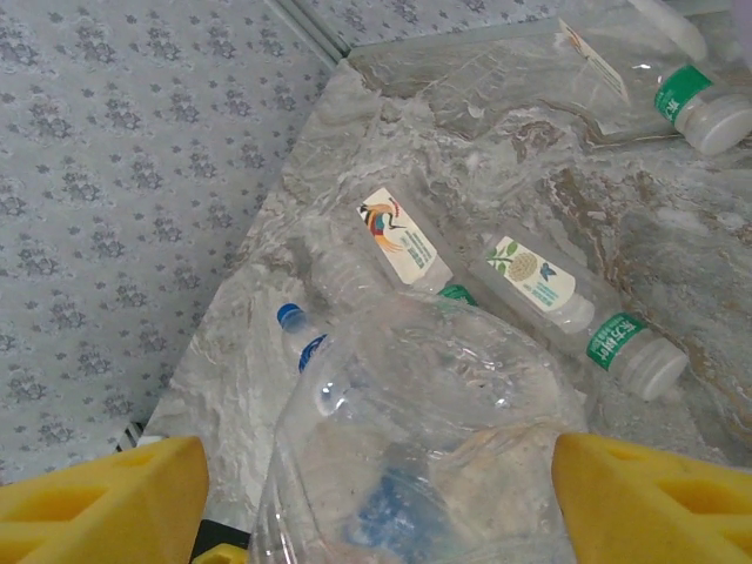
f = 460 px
Which side, right or left, should the arm veer to deliberately nudge the green-capped bottle at (570, 306)?
right
If you sort the bird-label bottle at (397, 239) and the green-capped bottle at (570, 306) by negative x ascending, which is at index 0, the bird-label bottle at (397, 239) or the green-capped bottle at (570, 306)?
the green-capped bottle
